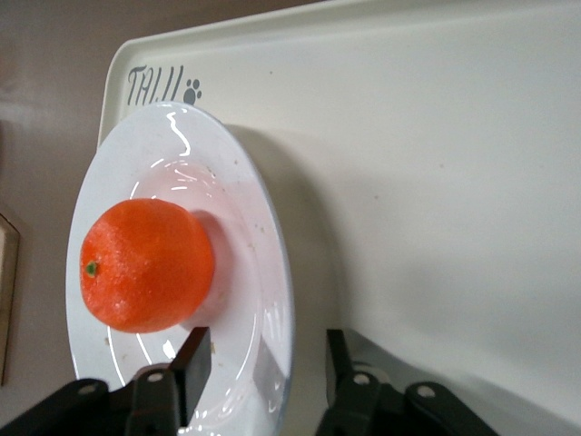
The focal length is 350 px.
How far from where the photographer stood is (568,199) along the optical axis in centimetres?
11.0

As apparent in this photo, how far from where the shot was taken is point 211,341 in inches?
7.96

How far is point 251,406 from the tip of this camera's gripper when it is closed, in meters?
0.03

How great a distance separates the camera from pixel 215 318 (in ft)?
0.66

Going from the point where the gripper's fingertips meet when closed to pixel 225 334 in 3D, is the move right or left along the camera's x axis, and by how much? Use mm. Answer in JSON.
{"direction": "left", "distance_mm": 27}

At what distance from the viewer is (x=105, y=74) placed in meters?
0.33

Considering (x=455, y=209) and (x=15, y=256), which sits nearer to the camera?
(x=455, y=209)

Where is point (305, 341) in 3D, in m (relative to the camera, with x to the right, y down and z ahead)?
(0.006, 0.060, 0.173)

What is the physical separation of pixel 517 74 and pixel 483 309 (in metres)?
0.08

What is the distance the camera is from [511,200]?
0.393ft

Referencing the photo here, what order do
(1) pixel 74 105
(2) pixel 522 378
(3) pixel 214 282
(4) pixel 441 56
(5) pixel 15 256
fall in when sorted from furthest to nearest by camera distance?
(5) pixel 15 256 → (1) pixel 74 105 → (3) pixel 214 282 → (4) pixel 441 56 → (2) pixel 522 378

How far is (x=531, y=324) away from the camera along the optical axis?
115mm

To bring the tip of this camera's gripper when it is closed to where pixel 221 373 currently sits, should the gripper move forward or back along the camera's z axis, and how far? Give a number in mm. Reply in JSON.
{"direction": "forward", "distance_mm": 30}

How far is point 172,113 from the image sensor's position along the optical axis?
0.18 metres

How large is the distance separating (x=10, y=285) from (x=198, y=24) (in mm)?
481

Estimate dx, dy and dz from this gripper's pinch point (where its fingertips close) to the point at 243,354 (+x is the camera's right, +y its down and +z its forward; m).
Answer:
(-0.015, 0.012, 0.022)

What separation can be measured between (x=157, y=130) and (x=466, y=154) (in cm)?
15.9

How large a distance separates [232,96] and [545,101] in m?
0.16

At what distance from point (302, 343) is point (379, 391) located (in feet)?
0.22

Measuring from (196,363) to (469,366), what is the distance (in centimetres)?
10.2

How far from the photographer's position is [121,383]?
0.24 meters

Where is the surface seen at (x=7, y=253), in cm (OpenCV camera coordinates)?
(-40.1, 4.8, 48.9)

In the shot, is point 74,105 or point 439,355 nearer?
point 439,355

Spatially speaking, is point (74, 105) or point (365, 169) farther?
point (74, 105)

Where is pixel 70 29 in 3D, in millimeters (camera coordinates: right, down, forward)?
(-248, -212, 387)

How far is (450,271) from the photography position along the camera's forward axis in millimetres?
131

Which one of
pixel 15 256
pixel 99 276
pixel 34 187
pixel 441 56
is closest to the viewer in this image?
pixel 441 56
